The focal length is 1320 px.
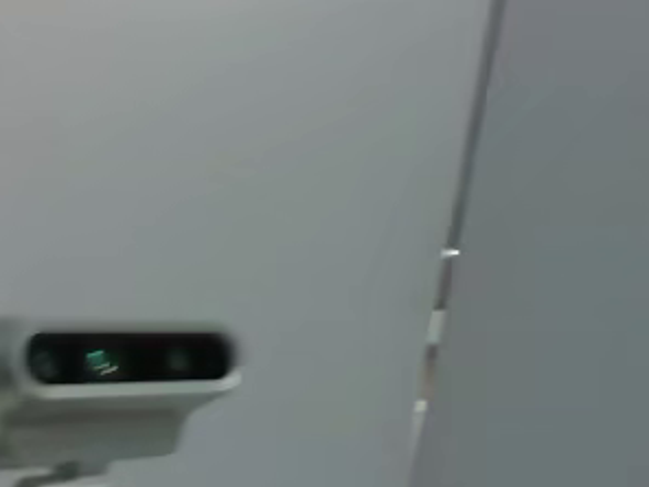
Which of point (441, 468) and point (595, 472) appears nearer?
point (595, 472)

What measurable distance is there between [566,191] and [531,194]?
1.56 inches

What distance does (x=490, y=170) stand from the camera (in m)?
1.02

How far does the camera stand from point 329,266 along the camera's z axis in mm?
979

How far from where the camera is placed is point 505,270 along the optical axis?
955 mm

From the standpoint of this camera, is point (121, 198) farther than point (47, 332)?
Yes

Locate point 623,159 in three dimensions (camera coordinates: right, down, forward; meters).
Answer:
(0.199, -0.056, 0.884)

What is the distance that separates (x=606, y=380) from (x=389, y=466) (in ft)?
0.70

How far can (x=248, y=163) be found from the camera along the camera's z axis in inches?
37.91

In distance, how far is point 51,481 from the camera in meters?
0.38

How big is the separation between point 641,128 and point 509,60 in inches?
7.39

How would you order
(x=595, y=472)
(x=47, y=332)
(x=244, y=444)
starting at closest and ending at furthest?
(x=47, y=332) → (x=595, y=472) → (x=244, y=444)

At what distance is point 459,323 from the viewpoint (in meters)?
0.98

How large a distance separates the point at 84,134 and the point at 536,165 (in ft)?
1.05

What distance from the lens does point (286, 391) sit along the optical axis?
94.7 cm

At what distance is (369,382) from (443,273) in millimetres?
108

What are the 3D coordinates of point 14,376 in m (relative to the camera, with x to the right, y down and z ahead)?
(-0.081, 0.035, 0.350)

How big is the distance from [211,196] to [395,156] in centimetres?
15.8

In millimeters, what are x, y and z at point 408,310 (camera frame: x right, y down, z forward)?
(64, 51, 1004)

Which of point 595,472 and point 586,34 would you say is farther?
point 586,34

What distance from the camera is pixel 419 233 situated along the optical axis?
102.0 cm

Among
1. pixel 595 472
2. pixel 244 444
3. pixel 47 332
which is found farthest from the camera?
pixel 244 444

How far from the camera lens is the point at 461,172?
1.04 m
